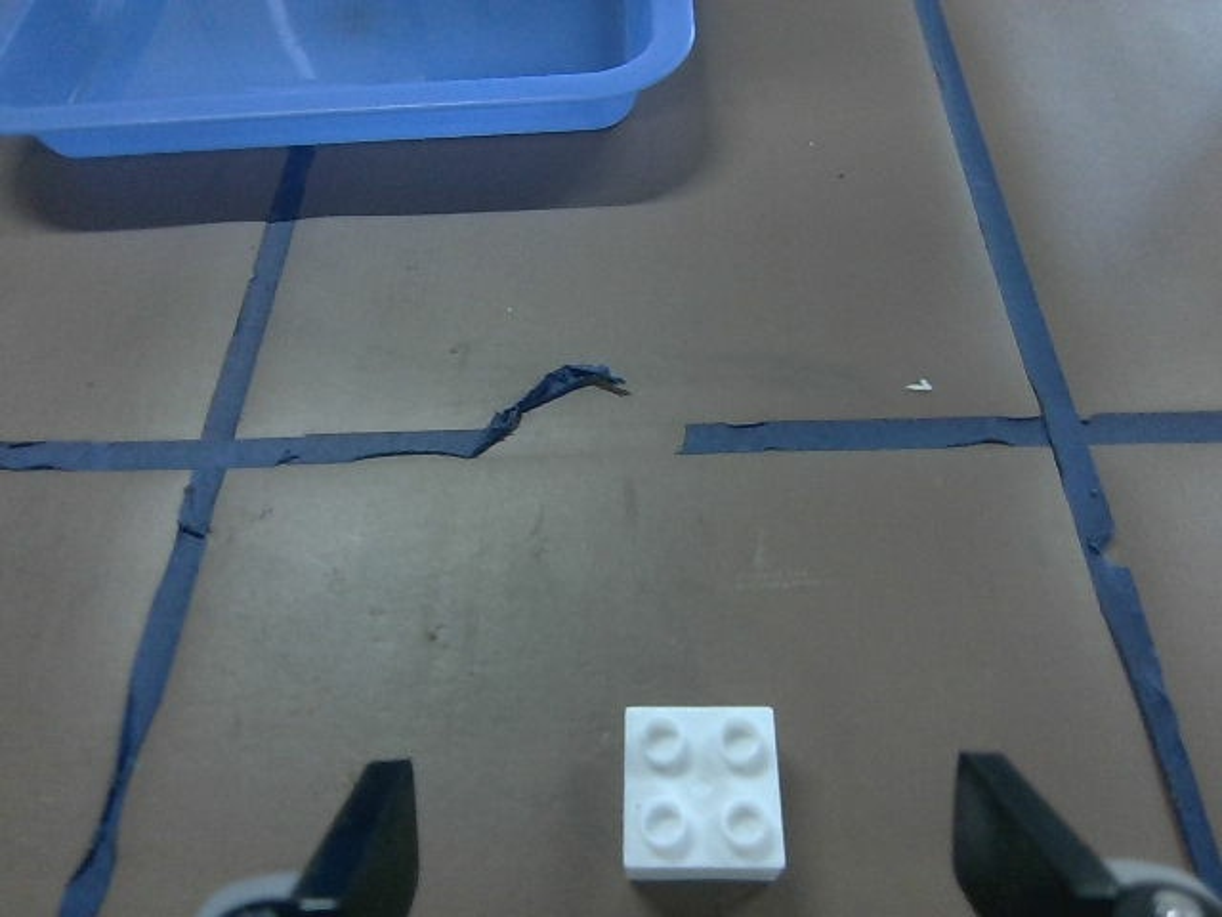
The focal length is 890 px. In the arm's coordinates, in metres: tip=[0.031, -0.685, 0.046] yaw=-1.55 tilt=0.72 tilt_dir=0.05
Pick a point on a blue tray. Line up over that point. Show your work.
Blue tray: pixel (104, 77)
Going straight down, the gripper lands at: (677, 807)
Offset right in the image ≈ -0.217 m
Offset up in the image ≈ 0.288 m
Image right, in the arm's axes = (cos(yaw), sin(yaw)) = (cos(-1.55), sin(-1.55)) = (0.021, -1.000)
Image up, in the arm's axes = (-sin(yaw), cos(yaw)) = (1.000, 0.021)
Move = offset right × image right + offset up × image up = -0.217 × (0.021, -1.000) + 0.288 × (1.000, 0.021) = (0.283, 0.223) m
Goal = tip + move = (0.031, -0.685) + (0.283, 0.223) = (0.314, -0.462) m
Length of the move = √(0.283² + 0.223²) = 0.360 m
Lined up already (within 0.02 m)? 0.360 ≥ 0.02, so no
